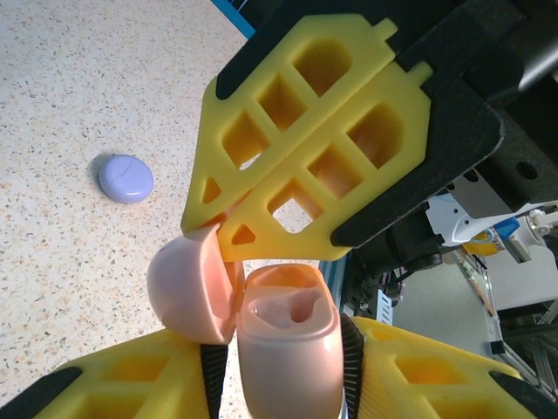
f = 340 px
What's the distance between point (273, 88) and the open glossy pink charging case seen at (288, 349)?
2.2 inches

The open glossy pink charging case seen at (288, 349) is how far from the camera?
2.4 inches

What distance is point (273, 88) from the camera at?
3.0 inches

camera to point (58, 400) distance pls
2.1 inches

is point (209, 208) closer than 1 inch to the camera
no

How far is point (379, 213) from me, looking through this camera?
2.8 inches

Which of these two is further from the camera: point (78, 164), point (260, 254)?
point (78, 164)

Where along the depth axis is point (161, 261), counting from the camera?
2.6 inches

